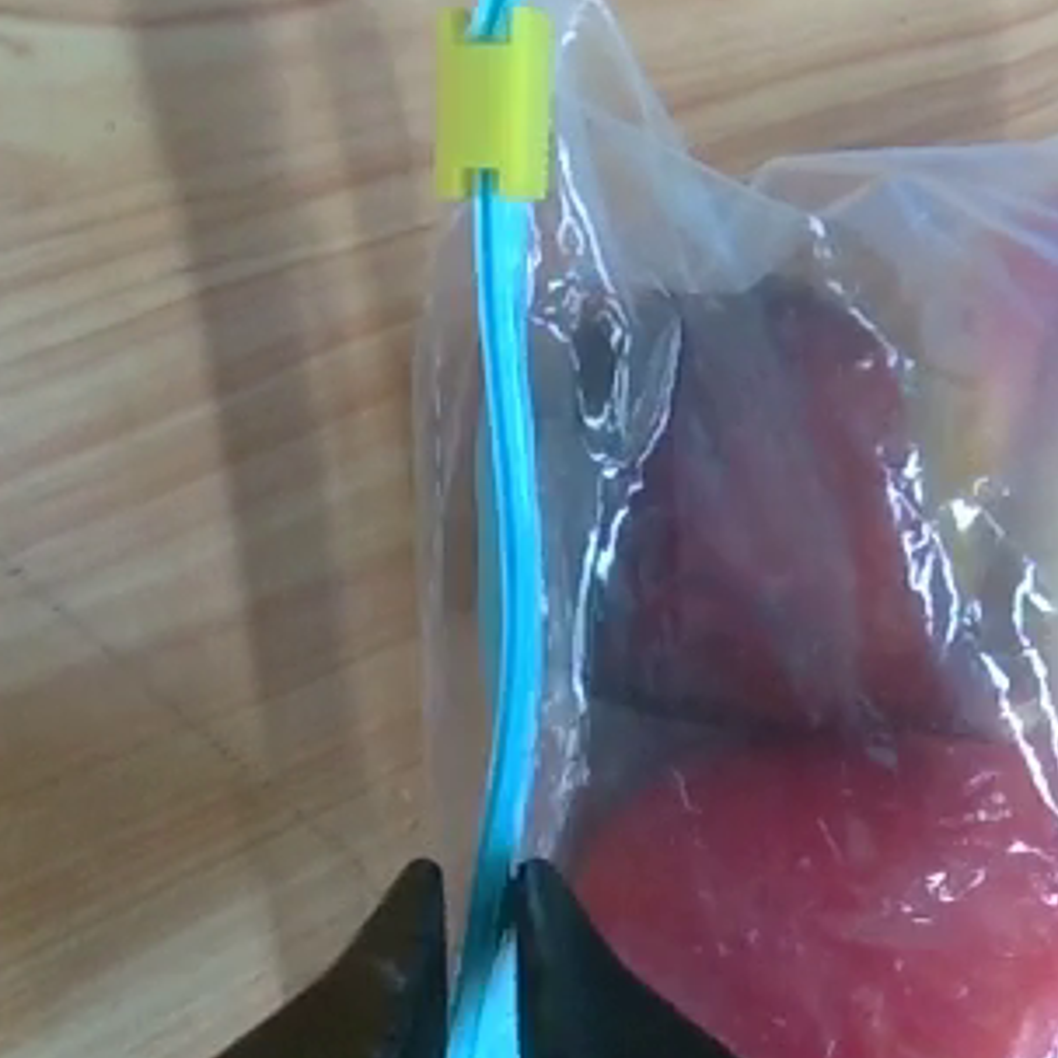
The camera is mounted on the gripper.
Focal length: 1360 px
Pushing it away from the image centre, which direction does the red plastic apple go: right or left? right
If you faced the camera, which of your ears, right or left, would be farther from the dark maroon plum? right
